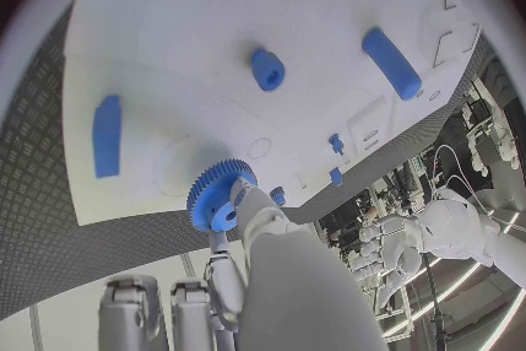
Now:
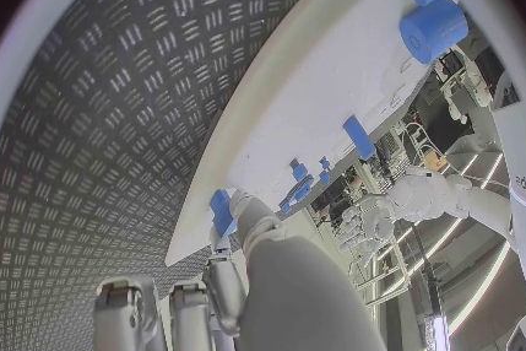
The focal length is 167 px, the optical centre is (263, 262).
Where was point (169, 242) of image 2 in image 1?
[67, 178]
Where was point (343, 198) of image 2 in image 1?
[356, 226]
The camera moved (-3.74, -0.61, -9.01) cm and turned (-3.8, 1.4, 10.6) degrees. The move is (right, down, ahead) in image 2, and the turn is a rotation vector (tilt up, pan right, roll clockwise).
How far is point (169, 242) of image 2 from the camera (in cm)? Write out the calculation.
In image 1: (67, 178)
Lens distortion: too large to triangulate
Estimated depth ≈ 13.6 cm
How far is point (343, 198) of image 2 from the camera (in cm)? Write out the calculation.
In image 1: (356, 226)
Lens distortion: too large to triangulate
Estimated depth ≈ 174.7 cm
